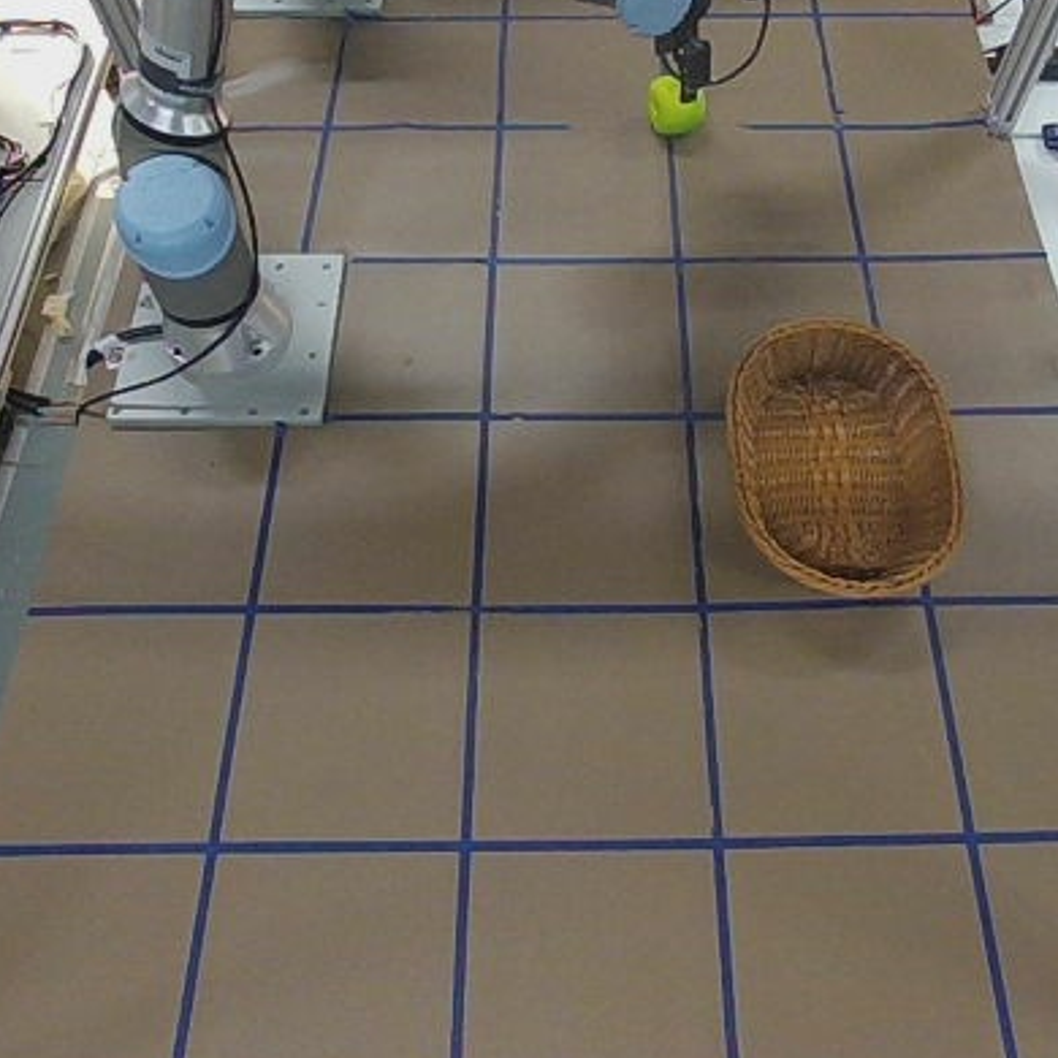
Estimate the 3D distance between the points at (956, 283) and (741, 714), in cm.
63.6
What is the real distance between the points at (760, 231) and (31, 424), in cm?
164.5
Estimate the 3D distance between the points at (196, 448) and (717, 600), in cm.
62.1
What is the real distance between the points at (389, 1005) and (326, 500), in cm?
51.6
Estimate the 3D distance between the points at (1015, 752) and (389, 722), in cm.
62.0
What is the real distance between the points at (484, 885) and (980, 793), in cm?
48.3
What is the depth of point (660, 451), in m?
1.157
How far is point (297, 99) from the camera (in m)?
1.455
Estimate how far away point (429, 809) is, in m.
0.964
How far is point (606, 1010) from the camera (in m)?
0.878
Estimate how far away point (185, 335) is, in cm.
114.1
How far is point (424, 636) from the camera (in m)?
1.052
